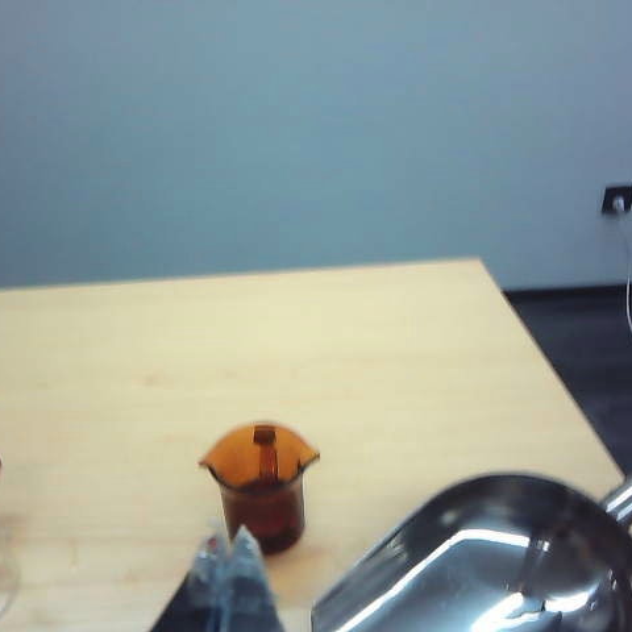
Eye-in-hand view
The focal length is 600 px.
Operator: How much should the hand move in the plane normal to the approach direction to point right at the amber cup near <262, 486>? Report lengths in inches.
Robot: It's 0.3 inches to the left and 7.2 inches down in the gripper's frame.
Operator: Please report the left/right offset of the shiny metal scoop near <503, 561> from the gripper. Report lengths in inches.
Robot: Probably 4.9 inches to the right.
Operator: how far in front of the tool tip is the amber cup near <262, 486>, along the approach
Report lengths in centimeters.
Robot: Roughly 17.9 centimeters ahead of the tips.
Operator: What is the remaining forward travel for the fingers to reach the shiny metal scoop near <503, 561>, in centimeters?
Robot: That'd be 14.9 centimeters.
